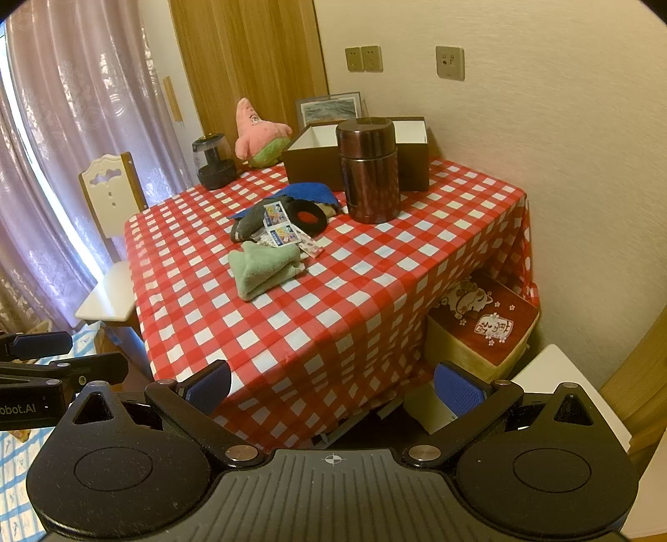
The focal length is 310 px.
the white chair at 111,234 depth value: 1.235 m.
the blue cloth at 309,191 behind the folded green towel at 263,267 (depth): 0.156 m.
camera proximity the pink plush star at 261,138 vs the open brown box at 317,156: The open brown box.
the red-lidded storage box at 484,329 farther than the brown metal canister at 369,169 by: 0.133 m.
